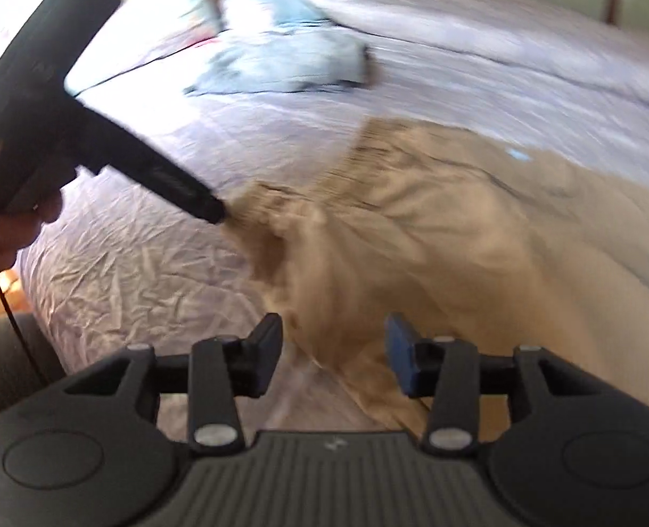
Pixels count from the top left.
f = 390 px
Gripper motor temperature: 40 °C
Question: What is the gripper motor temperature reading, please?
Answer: 40 °C

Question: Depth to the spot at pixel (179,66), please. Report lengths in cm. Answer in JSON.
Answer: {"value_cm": 73}

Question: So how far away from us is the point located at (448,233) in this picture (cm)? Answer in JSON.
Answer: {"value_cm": 28}

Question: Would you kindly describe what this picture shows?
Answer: A gripper is positioned over a bed with a tan garment lying on it, while a hand at the left holds a black tool whose tip meets the fabric.

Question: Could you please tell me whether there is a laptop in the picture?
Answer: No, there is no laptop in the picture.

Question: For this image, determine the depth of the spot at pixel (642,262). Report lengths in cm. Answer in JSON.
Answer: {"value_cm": 28}

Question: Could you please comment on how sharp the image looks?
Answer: Somewhat blurry

